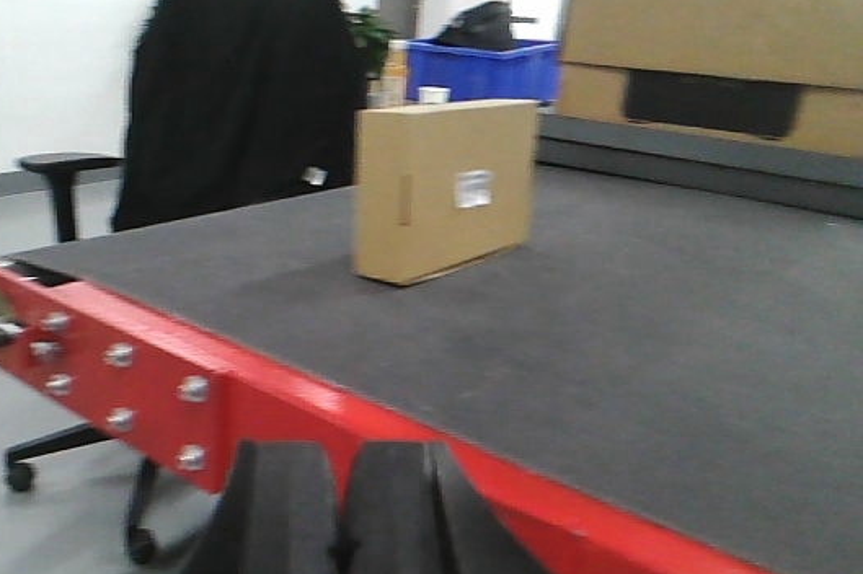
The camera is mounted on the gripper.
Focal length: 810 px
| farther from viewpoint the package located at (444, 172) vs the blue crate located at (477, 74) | blue crate |
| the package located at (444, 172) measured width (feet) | 0.5 |
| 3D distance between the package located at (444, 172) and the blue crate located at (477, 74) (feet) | 4.8 |
